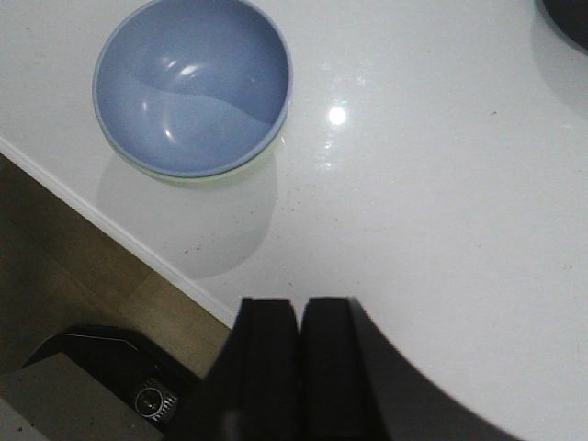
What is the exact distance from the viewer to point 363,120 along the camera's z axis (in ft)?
1.239

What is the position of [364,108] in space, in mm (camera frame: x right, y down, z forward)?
(62, -85, 382)

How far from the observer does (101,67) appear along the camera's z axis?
0.306m

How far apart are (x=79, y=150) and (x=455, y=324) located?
1.027 feet

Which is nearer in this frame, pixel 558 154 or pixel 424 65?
pixel 558 154

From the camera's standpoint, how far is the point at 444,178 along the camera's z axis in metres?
0.361

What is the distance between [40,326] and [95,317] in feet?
0.406

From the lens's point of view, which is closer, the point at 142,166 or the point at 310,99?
the point at 142,166

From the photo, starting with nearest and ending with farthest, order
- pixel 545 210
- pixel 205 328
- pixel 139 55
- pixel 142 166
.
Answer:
pixel 142 166 → pixel 139 55 → pixel 545 210 → pixel 205 328

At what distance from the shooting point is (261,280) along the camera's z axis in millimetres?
328

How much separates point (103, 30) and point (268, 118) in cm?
18.5

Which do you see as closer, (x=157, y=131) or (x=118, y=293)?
(x=157, y=131)

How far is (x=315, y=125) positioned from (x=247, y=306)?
0.286 meters

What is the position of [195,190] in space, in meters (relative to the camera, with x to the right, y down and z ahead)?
(-0.074, -0.015, 0.350)

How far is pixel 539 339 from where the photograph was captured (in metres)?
0.320

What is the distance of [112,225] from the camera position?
0.340 m

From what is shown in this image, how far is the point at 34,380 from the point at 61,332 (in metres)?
0.307

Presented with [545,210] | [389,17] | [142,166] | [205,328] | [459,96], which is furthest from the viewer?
[205,328]

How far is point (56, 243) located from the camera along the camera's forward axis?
1130 millimetres

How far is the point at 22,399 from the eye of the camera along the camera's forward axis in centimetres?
66.6

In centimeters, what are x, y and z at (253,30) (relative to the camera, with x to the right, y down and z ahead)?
(-2.7, -12.8, 32.4)

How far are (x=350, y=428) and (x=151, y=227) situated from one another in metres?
0.289

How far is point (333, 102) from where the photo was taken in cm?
38.3
